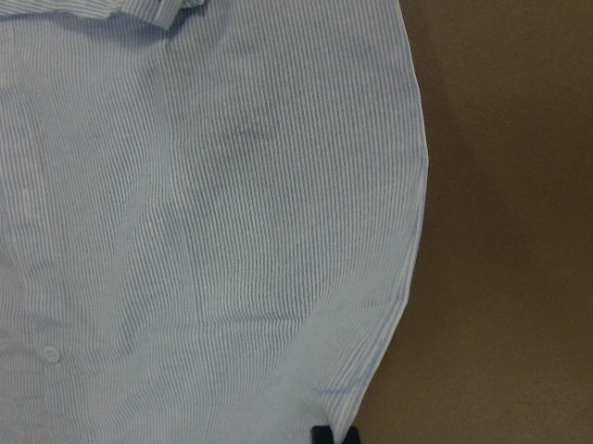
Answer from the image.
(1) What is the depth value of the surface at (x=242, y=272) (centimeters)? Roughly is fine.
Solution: It's about 27 cm away.
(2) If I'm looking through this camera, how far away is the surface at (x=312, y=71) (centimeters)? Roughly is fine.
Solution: That's 25 cm.
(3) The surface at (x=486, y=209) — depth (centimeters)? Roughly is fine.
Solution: Around 24 cm.
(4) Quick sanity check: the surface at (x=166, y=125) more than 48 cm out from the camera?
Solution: No
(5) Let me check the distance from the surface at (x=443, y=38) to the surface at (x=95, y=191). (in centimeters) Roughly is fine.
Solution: Straight line: 23 cm.
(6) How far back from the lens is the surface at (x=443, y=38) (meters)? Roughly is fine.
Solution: Looks like 0.24 m.
